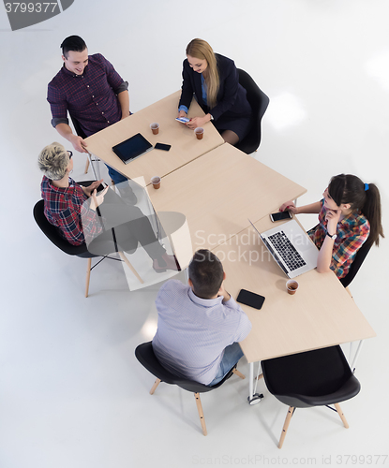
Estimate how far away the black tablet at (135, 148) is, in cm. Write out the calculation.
Edges: (117, 156), (146, 139)
Physical size parallel to the image plane ~ 27.8 cm
Size in the image = sqrt((146 - 117)**2 + (156 - 139)**2) = 34 px
Focal length ~ 380 px
Distance = focal length * physical size / size in the image = 380 * 27.8 / 34 = 310.7 cm
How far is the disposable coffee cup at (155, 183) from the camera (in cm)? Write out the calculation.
Edges: (155, 176), (155, 189)
Physical size parallel to the image plane ~ 9.9 cm
Size in the image = 189 - 176 = 13 px
Distance = focal length * physical size / size in the image = 380 * 9.9 / 13 = 289.4 cm
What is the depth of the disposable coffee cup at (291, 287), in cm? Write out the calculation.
Edges: (292, 279), (292, 294)
Physical size parallel to the image plane ~ 9.3 cm
Size in the image = 294 - 279 = 15 px
Distance = focal length * physical size / size in the image = 380 * 9.3 / 15 = 235.6 cm
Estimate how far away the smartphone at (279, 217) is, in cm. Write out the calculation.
Edges: (270, 218), (291, 214)
Physical size parallel to the image plane ~ 15.7 cm
Size in the image = sqrt((291 - 270)**2 + (218 - 214)**2) = 21 px
Distance = focal length * physical size / size in the image = 380 * 15.7 / 21 = 284.1 cm
